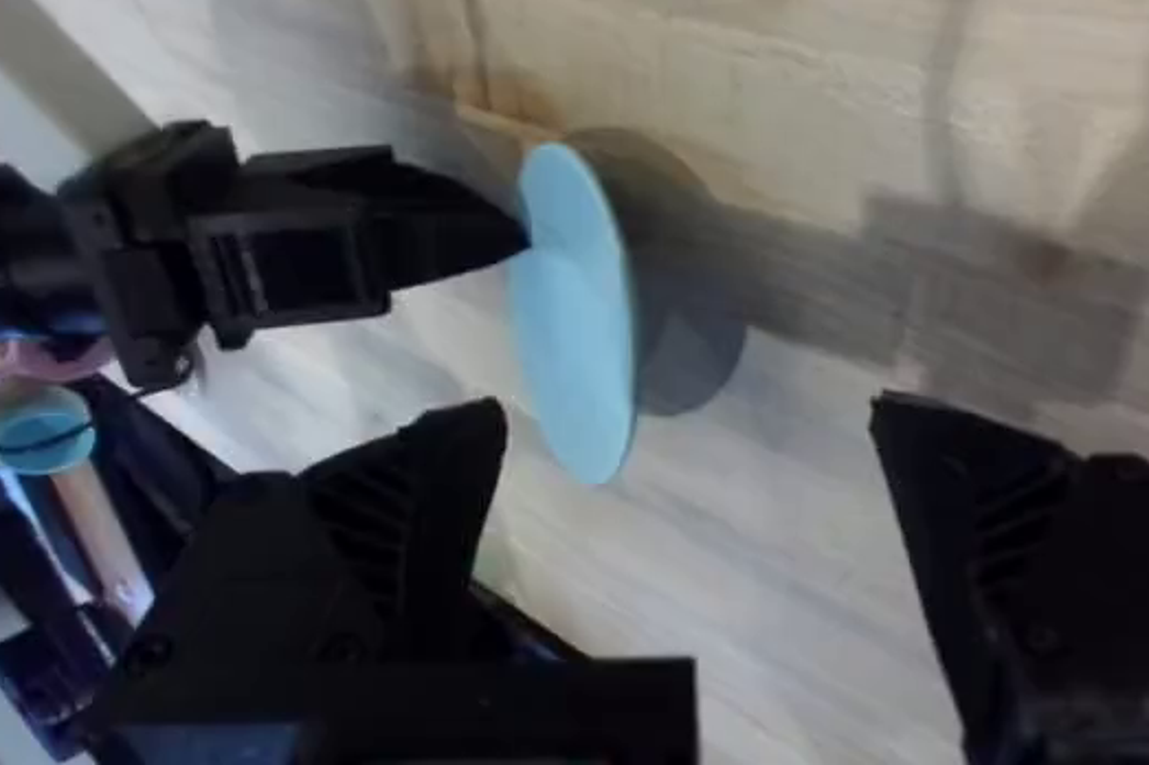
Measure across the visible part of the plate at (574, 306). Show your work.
Physical size: about 11.2 cm
Opposite edges: (558, 145), (584, 482)
Size in pixels = sqrt((584 - 558)^2 + (482 - 145)^2) = 338 px
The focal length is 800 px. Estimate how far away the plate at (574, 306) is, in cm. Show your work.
Depth = focal length * physical size / size in pixels = 800 * 11.2 / 338 = 26.5 cm
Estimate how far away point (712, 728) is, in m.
0.393
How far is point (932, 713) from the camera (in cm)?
29.9
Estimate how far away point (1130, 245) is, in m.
0.188
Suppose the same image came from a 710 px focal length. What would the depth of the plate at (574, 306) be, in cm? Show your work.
Depth = focal length * physical size / size in pixels = 710 * 11.2 / 338 = 23.5 cm
